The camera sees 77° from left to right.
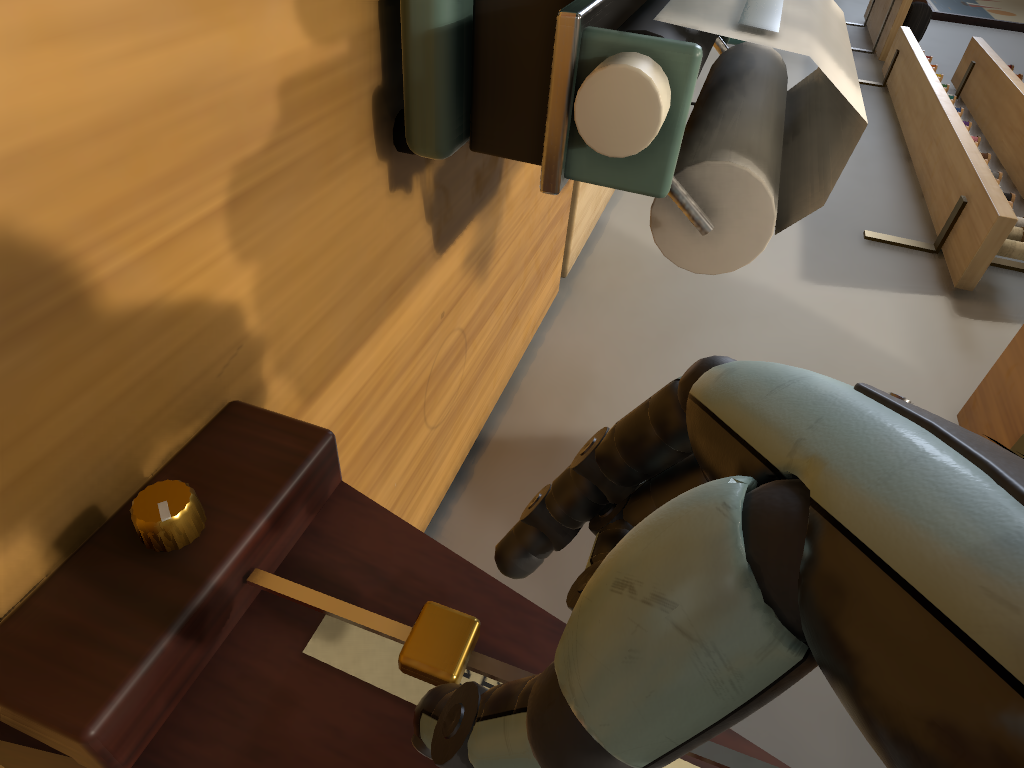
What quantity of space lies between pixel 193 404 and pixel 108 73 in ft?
0.307

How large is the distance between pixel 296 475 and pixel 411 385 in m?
0.182

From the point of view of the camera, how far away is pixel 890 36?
1.648 metres

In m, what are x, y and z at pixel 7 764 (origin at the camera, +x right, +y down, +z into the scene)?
(-0.128, 0.097, 0.164)

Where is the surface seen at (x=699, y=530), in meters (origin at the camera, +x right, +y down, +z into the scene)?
(0.022, 0.017, 0.076)

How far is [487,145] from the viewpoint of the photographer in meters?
0.269

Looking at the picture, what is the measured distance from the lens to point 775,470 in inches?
3.15

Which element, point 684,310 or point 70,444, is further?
point 684,310

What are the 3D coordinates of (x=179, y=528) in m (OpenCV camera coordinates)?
(-0.085, 0.037, 0.165)

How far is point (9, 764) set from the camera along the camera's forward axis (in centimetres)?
16.3

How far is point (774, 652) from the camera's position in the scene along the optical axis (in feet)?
0.233

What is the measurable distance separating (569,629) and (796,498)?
0.035m

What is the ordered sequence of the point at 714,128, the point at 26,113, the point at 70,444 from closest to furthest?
the point at 26,113 < the point at 70,444 < the point at 714,128

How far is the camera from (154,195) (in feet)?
0.532

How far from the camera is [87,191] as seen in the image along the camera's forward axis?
14.4 cm

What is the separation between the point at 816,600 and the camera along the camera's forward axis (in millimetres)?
64

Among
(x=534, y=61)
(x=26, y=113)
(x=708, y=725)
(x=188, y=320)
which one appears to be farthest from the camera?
(x=534, y=61)

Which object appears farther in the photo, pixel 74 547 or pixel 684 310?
pixel 684 310

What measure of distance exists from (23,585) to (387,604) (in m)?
0.090

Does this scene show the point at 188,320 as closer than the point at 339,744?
No

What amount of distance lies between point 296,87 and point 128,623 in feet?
0.526

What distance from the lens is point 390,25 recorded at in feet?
0.805

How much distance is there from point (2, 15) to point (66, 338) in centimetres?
6.6
